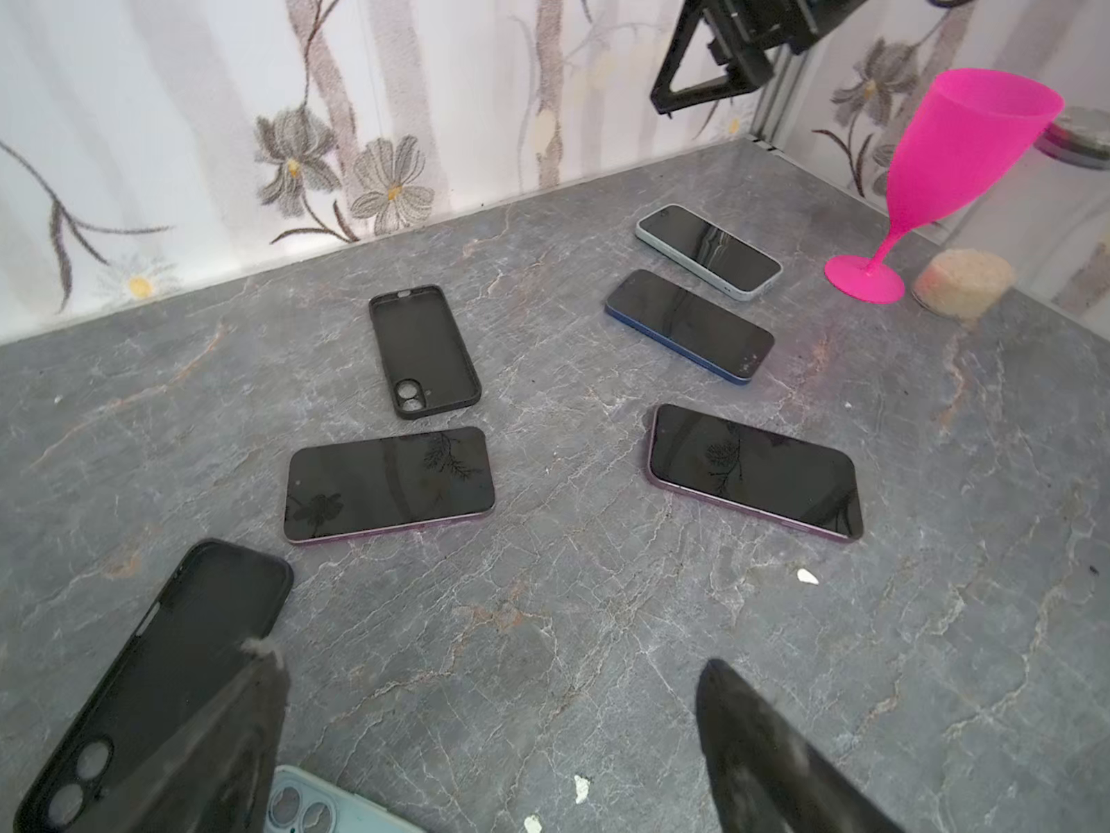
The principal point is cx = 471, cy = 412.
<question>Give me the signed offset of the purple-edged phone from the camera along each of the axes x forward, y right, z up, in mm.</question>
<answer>[337, -73, -48]</answer>
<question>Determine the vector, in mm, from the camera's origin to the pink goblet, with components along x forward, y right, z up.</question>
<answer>[365, 377, 181]</answer>
